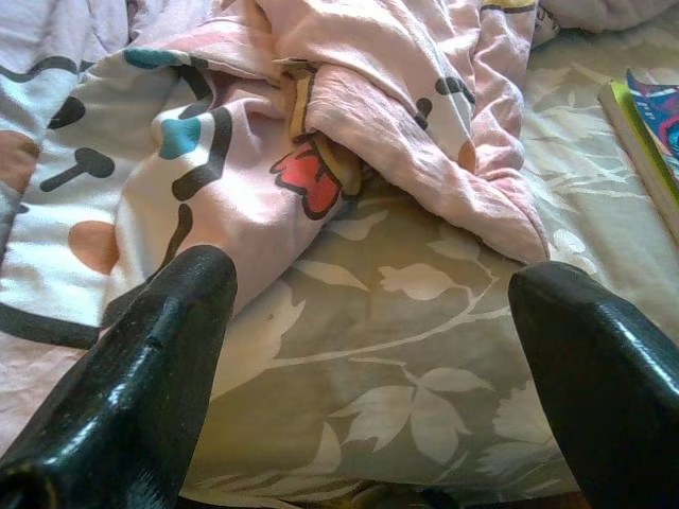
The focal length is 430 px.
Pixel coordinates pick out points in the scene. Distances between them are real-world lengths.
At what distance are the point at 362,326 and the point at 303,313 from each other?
0.03 m

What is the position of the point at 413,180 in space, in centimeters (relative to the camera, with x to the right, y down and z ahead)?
(4.1, -4.0, 23.5)

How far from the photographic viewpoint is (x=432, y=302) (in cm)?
24.4

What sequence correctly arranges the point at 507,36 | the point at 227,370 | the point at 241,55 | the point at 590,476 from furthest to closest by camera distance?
1. the point at 507,36
2. the point at 241,55
3. the point at 227,370
4. the point at 590,476

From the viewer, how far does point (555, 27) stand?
37.4cm

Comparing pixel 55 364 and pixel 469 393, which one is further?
pixel 469 393

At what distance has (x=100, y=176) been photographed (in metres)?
0.22

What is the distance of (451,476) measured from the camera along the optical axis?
0.855ft

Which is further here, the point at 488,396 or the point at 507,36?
the point at 507,36

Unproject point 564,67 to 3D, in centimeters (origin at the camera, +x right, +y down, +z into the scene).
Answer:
(20.2, -16.6, 37.8)

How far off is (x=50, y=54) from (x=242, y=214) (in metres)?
0.17

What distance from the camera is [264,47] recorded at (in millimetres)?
272

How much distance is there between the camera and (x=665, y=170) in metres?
0.30

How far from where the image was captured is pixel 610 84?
14.22 inches

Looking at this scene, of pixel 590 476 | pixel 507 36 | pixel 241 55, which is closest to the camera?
pixel 590 476

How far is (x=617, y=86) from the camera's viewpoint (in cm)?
35.7

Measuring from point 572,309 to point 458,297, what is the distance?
173 mm

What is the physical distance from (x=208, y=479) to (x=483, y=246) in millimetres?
215

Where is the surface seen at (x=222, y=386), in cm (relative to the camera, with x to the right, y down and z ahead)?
(-6.1, 7.0, 22.4)

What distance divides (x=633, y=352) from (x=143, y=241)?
199mm

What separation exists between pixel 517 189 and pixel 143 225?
0.21 meters

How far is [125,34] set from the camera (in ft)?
1.00

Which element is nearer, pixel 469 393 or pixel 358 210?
pixel 469 393
